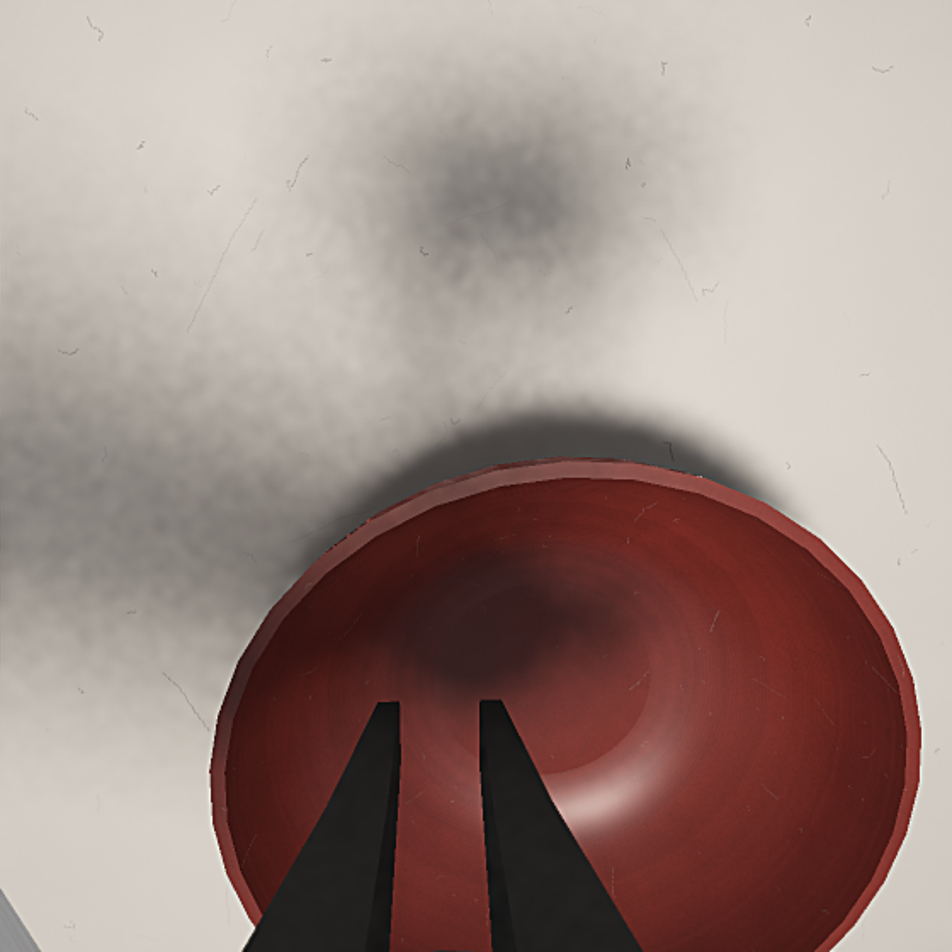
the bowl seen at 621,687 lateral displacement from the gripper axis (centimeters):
right 5
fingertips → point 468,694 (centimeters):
5
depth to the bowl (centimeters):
20
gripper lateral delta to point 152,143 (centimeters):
left 6
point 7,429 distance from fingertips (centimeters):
12
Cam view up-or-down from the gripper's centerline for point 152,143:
up
